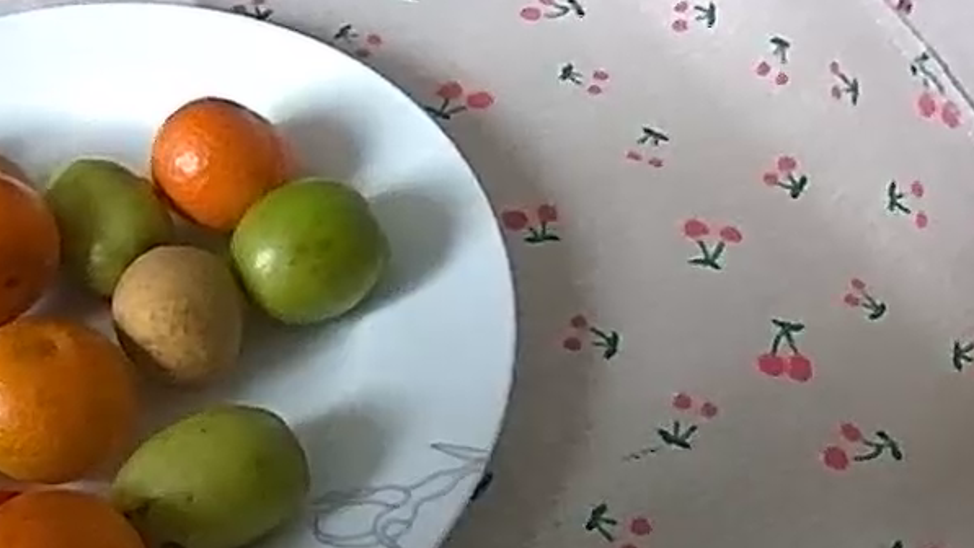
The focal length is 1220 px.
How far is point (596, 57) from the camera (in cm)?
32.6
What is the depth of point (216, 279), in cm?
24.6
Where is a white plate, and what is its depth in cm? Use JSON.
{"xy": [392, 397], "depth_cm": 24.7}
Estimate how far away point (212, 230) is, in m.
0.266
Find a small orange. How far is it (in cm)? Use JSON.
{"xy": [219, 155], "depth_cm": 26.0}
